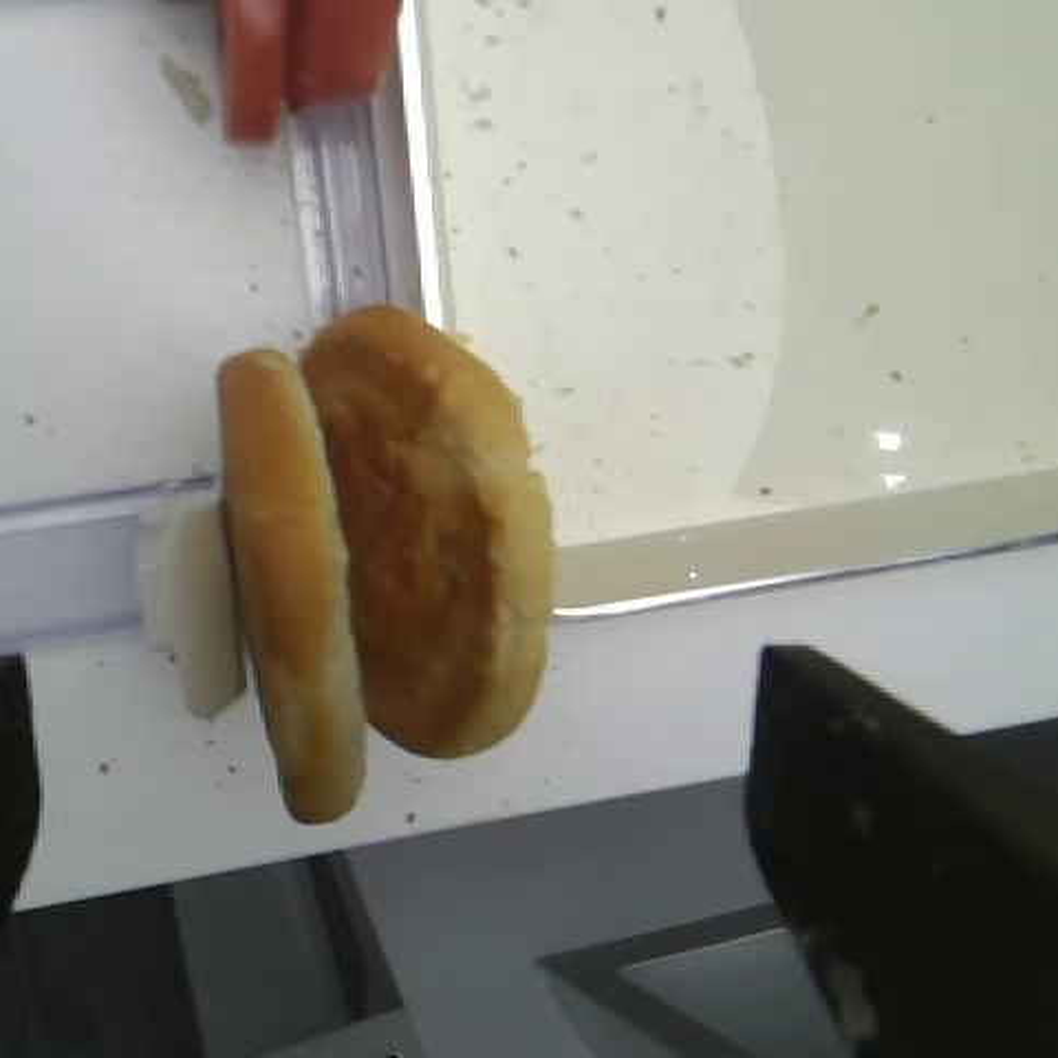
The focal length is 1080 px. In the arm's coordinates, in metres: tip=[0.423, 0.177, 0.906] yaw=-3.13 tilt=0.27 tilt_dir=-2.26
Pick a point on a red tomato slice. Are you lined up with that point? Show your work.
Red tomato slice: pixel (344, 38)
Going straight down, the gripper lands at: (340, 615)
Gap right in the image ≈ 0.006 m
Gap up in the image ≈ 0.090 m
Image right, in the arm's axes = (cos(yaw), sin(yaw)) = (cos(-3.13), sin(-3.13)) = (-1.000, -0.012)
Image up, in the arm's axes = (-sin(yaw), cos(yaw)) = (0.012, -1.000)
Move = gap right * image right + gap up * image up = 0.006 * (-1.000, -0.012) + 0.090 * (0.012, -1.000) = (-0.005, -0.090) m
Target = tip + move = (0.423, 0.177) + (-0.005, -0.090) = (0.418, 0.087) m
Length of the move = sqrt((-0.005)^2 + (-0.090)^2) = 0.090 m
Lined up (within 0.02 m)? 0.090 >= 0.02, so no
